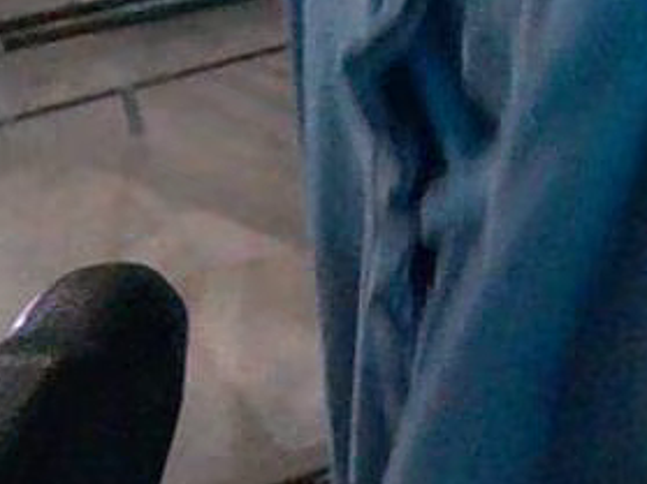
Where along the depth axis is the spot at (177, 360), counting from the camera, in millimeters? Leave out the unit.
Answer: 101
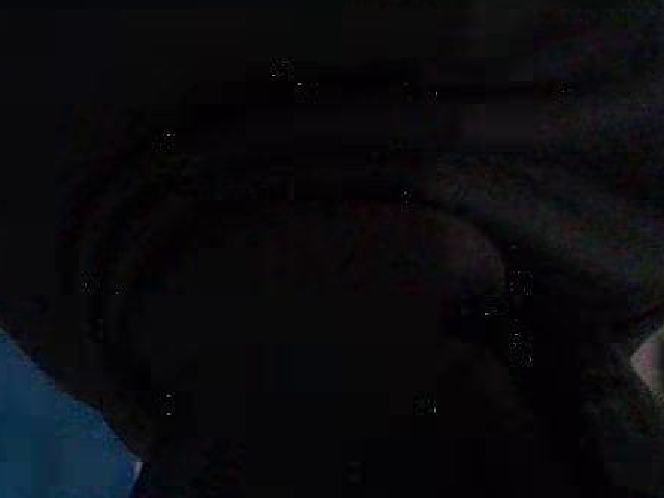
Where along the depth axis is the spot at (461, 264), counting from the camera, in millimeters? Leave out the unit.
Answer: 67
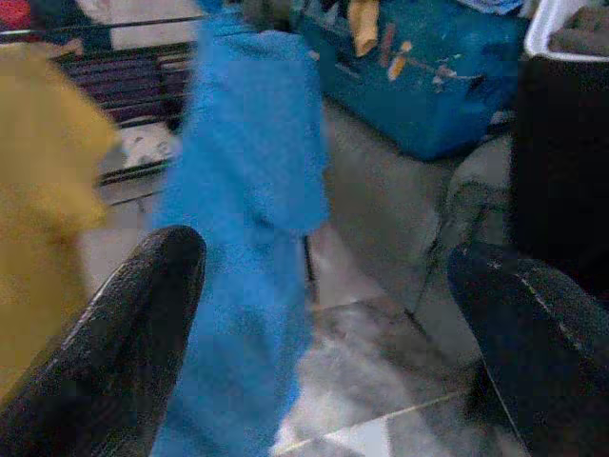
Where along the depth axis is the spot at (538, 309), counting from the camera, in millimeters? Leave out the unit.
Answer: 68
